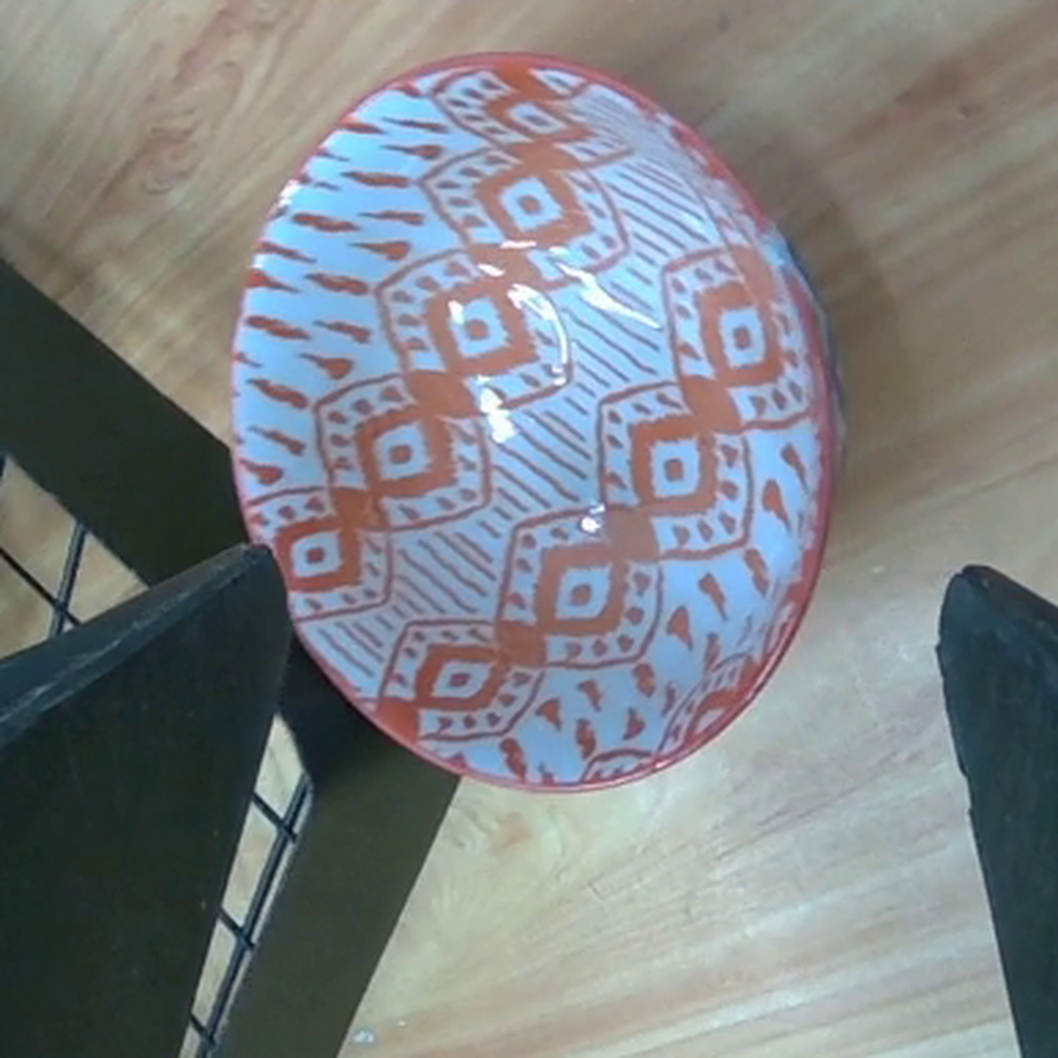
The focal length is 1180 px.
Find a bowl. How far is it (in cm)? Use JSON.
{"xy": [542, 425], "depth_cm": 23.6}
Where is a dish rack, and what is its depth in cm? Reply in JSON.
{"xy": [107, 515], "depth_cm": 22.3}
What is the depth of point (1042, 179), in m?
0.19
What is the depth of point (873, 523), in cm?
21.6
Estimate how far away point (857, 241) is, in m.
0.21
